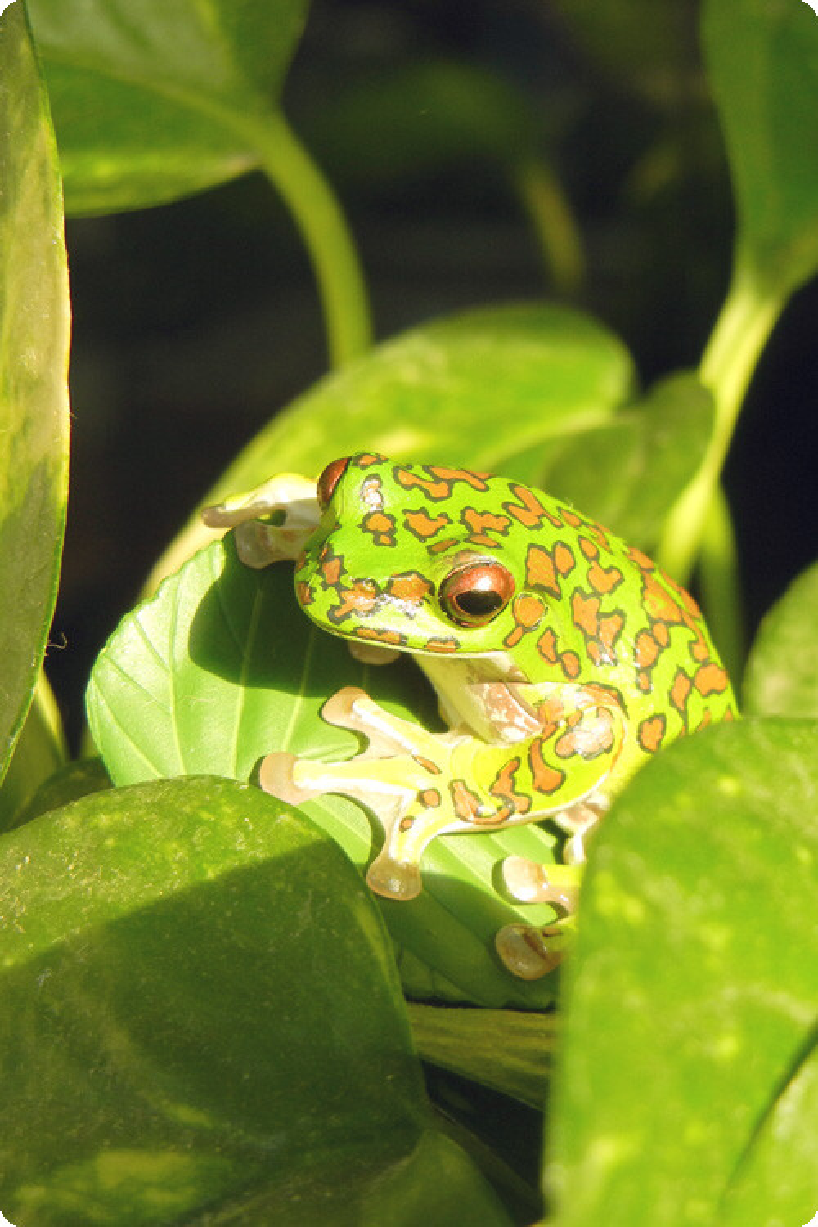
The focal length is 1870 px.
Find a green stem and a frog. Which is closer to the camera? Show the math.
Green stem: at (727, 395), depth: about 26.2 cm
Frog: at (493, 663), depth: about 18.6 cm
Depths: 18.6 < 26.2
Closer to the camera: frog
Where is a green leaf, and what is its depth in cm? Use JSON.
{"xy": [445, 401], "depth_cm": 26.4}
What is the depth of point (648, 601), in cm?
19.1
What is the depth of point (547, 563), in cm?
18.4
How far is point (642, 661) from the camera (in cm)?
19.0
